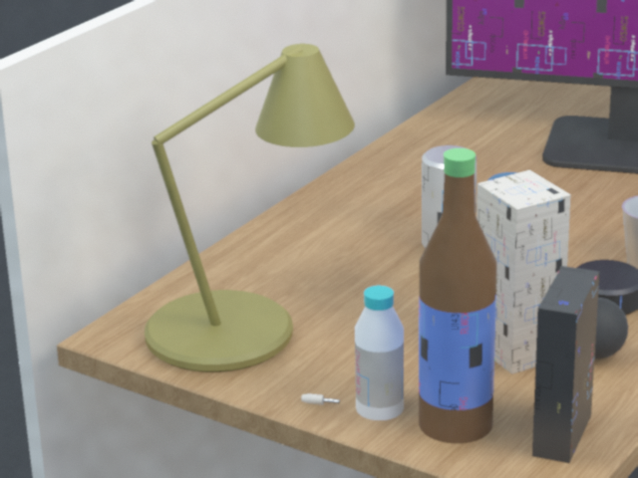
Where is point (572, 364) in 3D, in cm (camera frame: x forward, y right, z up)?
(162.1, 24.2, -12.0)

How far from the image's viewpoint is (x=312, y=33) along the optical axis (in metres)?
2.267

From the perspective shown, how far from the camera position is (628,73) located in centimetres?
230.6

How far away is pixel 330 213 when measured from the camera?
7.203 feet

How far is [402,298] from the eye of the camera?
198.6cm

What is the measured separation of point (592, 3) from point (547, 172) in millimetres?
234

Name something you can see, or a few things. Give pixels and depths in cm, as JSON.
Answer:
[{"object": "plug", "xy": [317, 399], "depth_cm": 177.5}, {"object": "bottle", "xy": [457, 315], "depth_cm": 164.2}]

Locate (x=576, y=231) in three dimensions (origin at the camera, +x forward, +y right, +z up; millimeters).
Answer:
(2132, 324, 9)

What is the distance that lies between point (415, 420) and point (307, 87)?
1.223ft

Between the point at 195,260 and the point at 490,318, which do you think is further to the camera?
the point at 195,260

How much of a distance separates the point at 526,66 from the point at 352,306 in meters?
0.544

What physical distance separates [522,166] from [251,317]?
1.850ft

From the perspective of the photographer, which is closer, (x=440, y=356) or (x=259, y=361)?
(x=440, y=356)

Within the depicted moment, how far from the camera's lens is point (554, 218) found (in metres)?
1.767

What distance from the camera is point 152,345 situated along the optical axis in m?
1.873

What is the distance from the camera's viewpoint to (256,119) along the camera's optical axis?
220.2 cm

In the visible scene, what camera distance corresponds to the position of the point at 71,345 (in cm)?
190.5

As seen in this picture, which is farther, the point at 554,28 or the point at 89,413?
the point at 554,28
